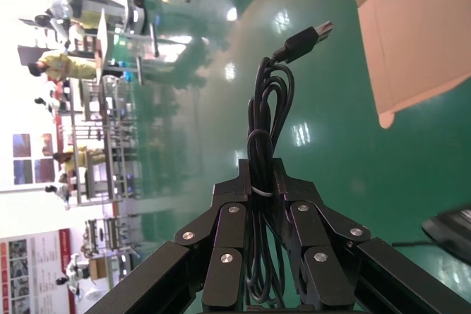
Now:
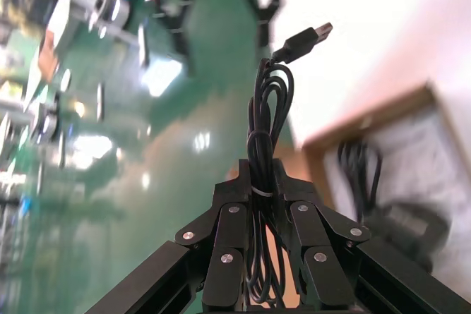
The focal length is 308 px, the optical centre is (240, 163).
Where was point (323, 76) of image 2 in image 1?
out of view
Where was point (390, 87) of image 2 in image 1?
out of view
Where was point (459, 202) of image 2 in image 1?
out of view
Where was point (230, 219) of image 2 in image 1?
on the gripper
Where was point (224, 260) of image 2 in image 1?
on the gripper
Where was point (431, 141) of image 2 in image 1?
out of view
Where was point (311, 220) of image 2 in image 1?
on the gripper
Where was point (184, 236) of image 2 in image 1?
on the gripper
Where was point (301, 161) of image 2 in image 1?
out of view
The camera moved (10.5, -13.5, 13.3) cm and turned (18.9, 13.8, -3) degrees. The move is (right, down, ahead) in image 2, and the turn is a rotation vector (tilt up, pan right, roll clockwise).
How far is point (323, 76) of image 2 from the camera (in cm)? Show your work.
In image 1: out of view, so can't triangulate
Depth ~ 51.1 cm
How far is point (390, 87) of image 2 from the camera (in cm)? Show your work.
In image 1: out of view, so can't triangulate
Depth ~ 42.7 cm
